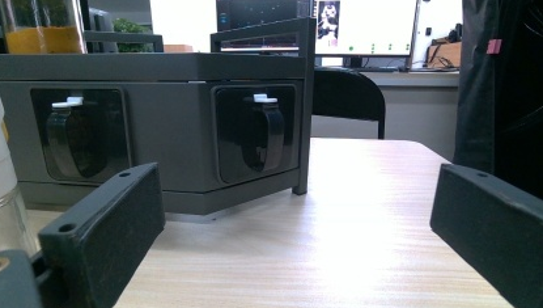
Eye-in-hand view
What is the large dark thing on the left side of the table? It is a dark grey box-like cabinet or rack with glossy black panels that have handles on the front.
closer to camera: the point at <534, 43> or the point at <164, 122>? The point at <164, 122>
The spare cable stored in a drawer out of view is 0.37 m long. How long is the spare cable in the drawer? The spare cable is 0.37 m long.
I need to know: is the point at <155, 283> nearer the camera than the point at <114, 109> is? Yes
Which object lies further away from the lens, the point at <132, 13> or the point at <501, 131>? The point at <132, 13>
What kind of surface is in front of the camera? It is a light-coloured tabletop with a faint wood grain.
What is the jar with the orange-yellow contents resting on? It is on top of the dark grey cabinet-like unit.
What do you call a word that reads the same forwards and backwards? A palindrome
